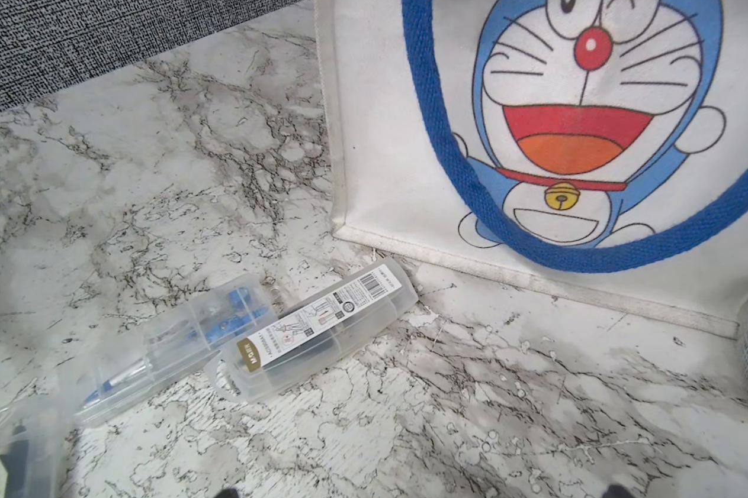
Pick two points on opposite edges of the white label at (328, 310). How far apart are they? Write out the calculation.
Physical size ≈ 10.9 cm
Endpoints: (243, 357), (393, 275)
Size in pixels = √((393 − 243)² + (357 − 275)²) = 171 px
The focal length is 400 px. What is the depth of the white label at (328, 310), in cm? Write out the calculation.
Depth = focal length × physical size ÷ size in pixels = 400 × 10.9 ÷ 171 = 25.5 cm
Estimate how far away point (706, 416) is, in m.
0.247
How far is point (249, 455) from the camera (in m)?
0.231
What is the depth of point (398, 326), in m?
0.284
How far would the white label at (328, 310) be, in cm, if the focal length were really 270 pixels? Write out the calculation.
Depth = focal length × physical size ÷ size in pixels = 270 × 10.9 ÷ 171 = 17.2 cm
